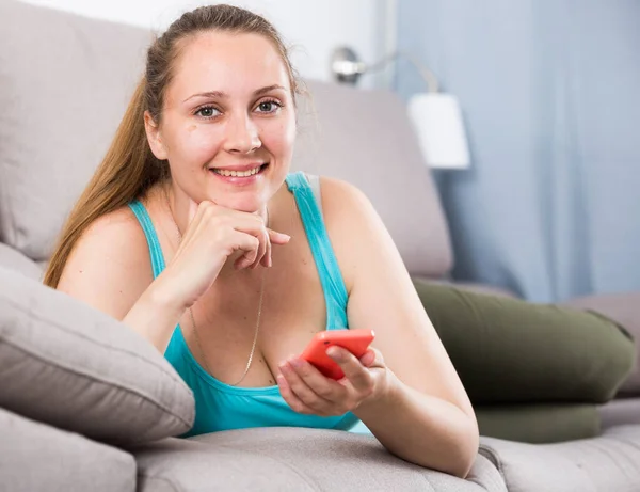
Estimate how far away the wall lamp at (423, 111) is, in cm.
306.4
